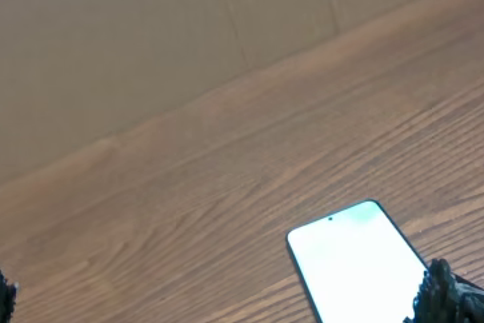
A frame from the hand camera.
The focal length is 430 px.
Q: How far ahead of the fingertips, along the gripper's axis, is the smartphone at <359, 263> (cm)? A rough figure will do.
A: 16 cm.
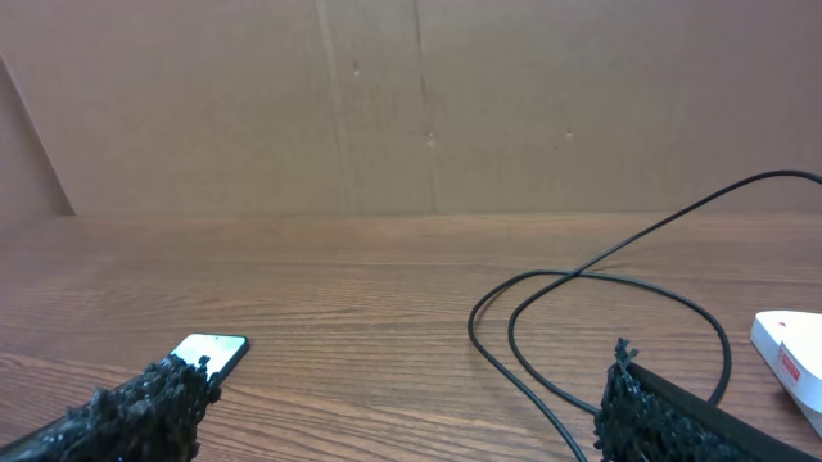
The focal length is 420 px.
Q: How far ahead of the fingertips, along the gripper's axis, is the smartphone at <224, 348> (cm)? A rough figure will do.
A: 25 cm.
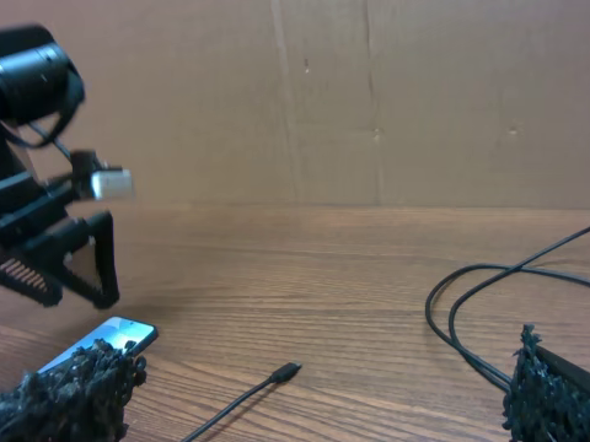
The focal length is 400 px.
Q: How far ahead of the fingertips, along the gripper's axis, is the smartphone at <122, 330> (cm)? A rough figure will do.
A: 26 cm.
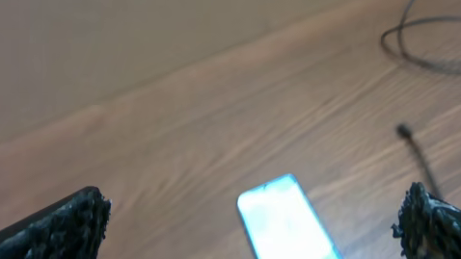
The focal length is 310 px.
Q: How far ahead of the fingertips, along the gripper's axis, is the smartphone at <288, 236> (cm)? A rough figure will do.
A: 16 cm.
